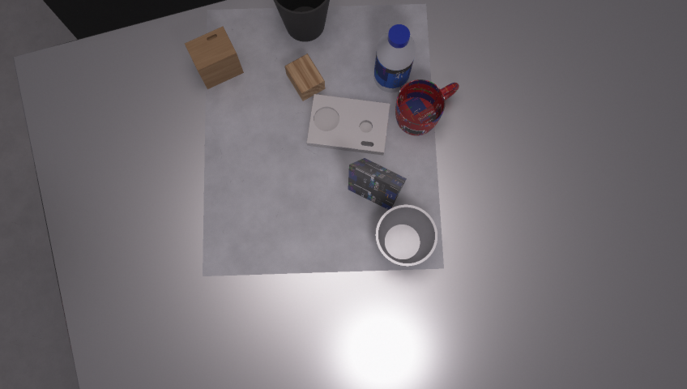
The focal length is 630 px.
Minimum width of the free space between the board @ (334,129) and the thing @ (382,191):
0.3 inches
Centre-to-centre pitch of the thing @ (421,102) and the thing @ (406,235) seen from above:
7.9 inches
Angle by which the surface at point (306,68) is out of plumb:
90°
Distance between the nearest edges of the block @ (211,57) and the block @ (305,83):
2.7 inches
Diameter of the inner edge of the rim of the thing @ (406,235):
3.1 inches
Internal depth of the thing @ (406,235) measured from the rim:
2.5 inches
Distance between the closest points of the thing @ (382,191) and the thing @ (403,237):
0.3 inches
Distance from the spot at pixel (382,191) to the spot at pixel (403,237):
4.2 inches
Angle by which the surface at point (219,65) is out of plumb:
1°
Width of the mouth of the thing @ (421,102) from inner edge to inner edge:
2.7 inches
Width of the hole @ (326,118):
1.6 inches
